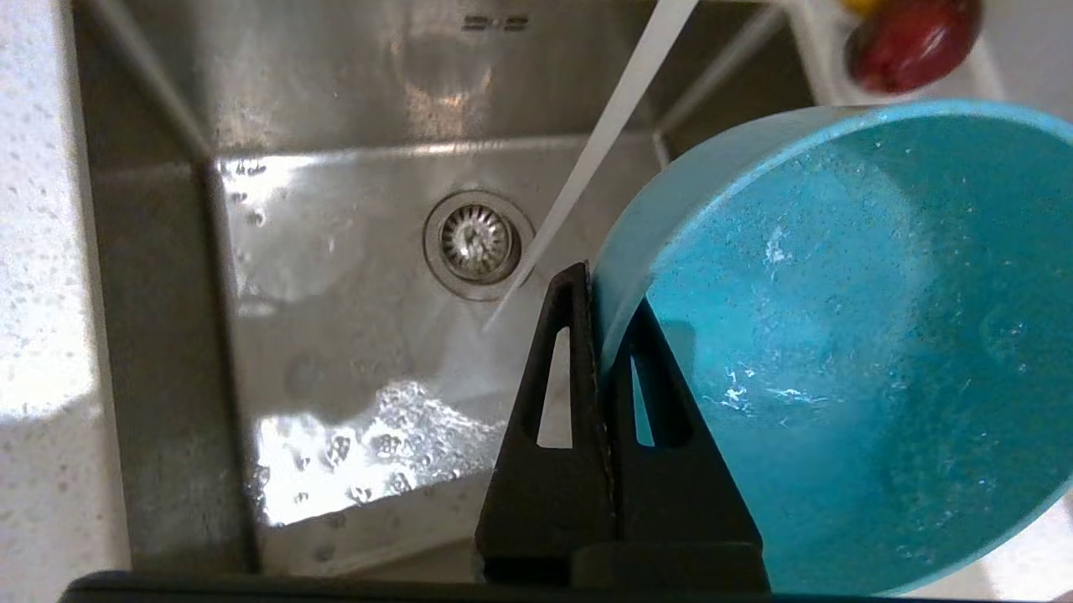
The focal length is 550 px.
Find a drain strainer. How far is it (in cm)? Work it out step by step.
Pixel: (479, 231)
Endpoints: (448, 289), (496, 195)
Size in pixels = sqrt((496 - 448)^2 + (289 - 195)^2) = 106 px
True size ≈ 10.7 cm
Depth = focal length * true size / size in pixels = 550 * 10.7 / 106 = 55.5 cm
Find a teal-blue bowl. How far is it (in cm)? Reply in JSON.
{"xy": [843, 245], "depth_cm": 14.0}
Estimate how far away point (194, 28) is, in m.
0.33
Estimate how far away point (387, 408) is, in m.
0.48
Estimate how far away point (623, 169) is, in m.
0.61
